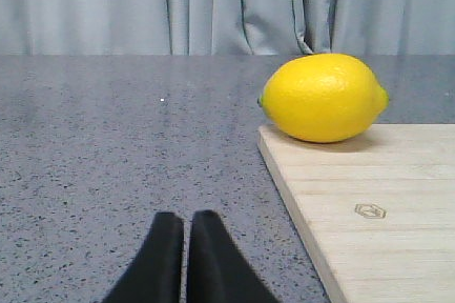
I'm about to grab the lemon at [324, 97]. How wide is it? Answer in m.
It measures about 0.074 m.
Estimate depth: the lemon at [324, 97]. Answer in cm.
36.2 cm, roughly.
